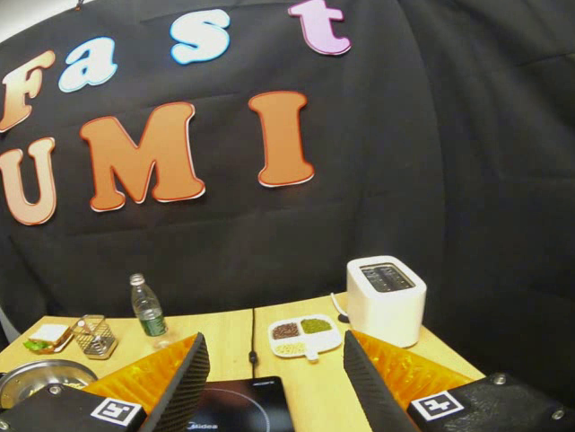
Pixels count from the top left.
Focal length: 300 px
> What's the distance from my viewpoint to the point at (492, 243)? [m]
I'd say 0.706 meters.
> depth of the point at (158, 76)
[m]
Estimated at 0.698 meters.
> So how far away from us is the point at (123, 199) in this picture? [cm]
Depth: 73.7 centimeters.
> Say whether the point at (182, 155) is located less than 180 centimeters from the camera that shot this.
yes
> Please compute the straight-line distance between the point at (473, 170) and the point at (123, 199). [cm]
Approximately 105.9 centimeters.
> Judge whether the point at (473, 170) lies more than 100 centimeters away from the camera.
no
